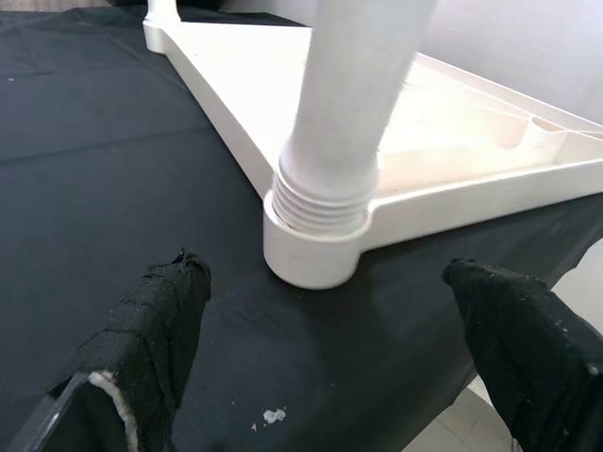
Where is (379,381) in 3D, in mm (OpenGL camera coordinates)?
(36, -73, -180)

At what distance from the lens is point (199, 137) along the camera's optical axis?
350mm

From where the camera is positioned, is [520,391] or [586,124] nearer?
[520,391]

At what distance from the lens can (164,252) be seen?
227mm

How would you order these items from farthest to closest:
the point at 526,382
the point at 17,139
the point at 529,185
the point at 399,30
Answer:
the point at 17,139
the point at 529,185
the point at 399,30
the point at 526,382

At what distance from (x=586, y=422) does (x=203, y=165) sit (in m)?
0.296

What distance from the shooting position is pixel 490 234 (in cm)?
26.0

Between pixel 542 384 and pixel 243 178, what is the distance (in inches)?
10.24

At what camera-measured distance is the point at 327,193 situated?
168mm

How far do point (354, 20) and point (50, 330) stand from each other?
188 millimetres

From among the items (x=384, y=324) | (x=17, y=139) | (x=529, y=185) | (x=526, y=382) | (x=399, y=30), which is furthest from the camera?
(x=17, y=139)

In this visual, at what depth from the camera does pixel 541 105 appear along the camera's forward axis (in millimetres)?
377

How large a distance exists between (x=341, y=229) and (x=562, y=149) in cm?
28.1

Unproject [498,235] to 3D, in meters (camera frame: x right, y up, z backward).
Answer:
(0.135, -0.005, -0.260)

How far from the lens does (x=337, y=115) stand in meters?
0.146

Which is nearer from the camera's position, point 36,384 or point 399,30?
point 399,30

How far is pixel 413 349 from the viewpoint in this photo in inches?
7.68

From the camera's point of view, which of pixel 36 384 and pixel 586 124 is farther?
pixel 586 124

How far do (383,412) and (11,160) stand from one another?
317mm

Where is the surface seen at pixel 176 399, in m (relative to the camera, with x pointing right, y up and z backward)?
(-0.026, -0.035, -0.077)

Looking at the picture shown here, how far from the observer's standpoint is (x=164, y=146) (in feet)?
1.084

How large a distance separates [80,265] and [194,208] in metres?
0.080

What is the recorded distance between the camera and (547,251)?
0.265 m
